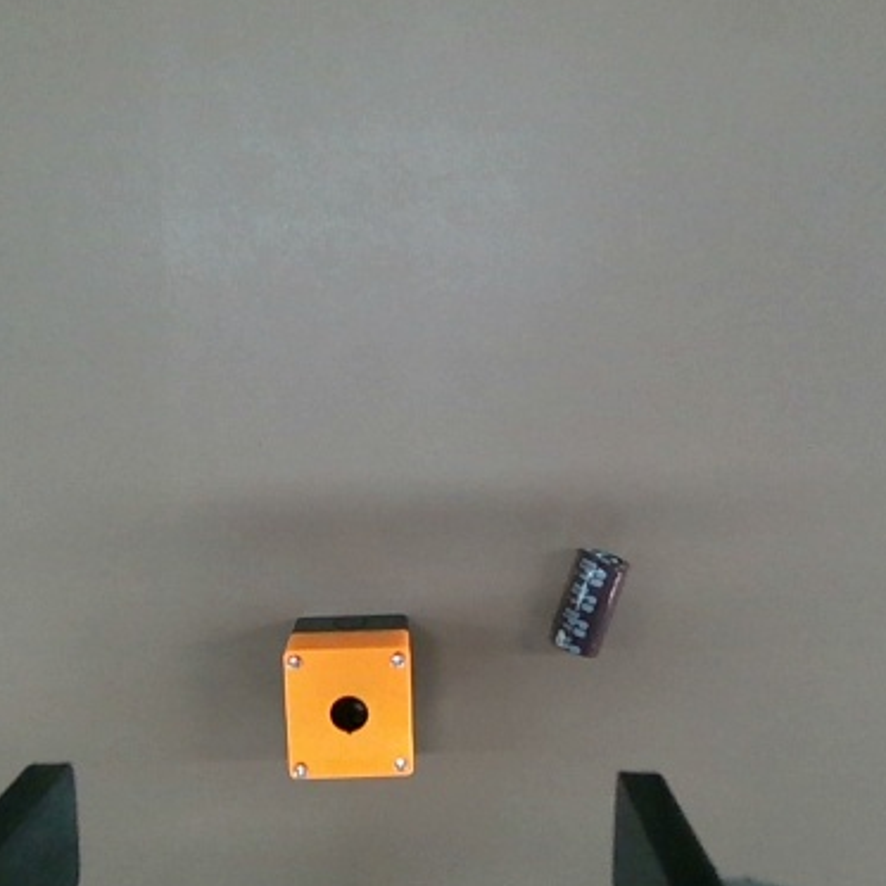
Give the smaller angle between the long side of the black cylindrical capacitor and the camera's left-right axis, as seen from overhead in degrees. 73 deg
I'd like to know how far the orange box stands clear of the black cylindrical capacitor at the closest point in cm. 9.0 cm
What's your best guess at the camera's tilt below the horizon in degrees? 82 deg
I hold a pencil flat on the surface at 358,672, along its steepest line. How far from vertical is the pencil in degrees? 87 deg
